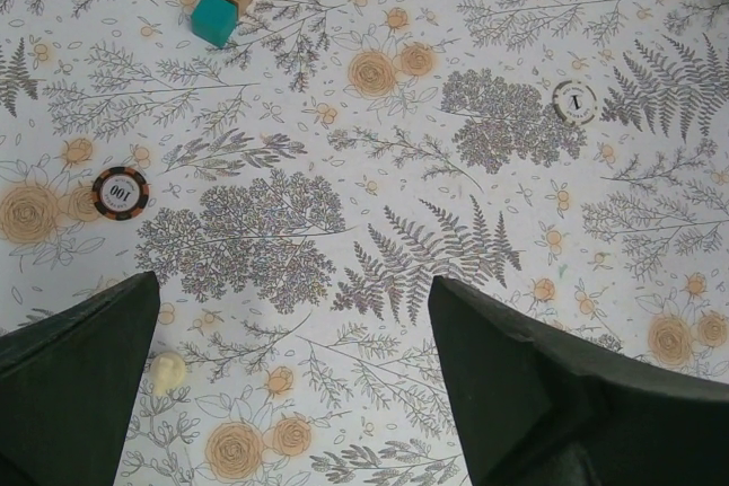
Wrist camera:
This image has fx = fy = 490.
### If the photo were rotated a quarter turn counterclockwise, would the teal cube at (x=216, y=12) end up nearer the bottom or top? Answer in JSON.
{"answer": "bottom"}

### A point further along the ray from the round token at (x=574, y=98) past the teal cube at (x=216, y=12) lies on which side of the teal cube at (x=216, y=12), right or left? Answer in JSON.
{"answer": "left"}

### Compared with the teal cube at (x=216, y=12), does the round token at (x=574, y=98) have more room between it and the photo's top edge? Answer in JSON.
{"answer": "yes"}

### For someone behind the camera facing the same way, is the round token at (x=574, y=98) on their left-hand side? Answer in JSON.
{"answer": "no"}

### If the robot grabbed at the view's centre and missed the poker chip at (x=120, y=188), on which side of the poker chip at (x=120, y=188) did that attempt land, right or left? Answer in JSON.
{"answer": "right"}

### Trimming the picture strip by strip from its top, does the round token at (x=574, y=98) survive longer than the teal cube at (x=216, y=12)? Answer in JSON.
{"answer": "yes"}

